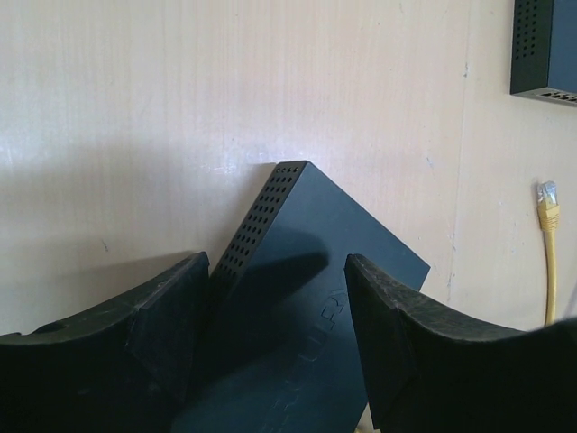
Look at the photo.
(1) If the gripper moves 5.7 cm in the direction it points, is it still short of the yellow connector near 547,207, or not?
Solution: yes
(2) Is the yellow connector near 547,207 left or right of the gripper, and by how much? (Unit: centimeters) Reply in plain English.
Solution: That's 22.7 cm right.
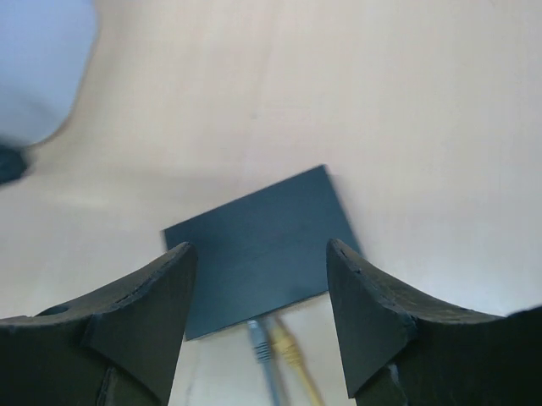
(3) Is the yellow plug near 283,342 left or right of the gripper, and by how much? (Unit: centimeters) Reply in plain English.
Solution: That's 1.4 cm right.
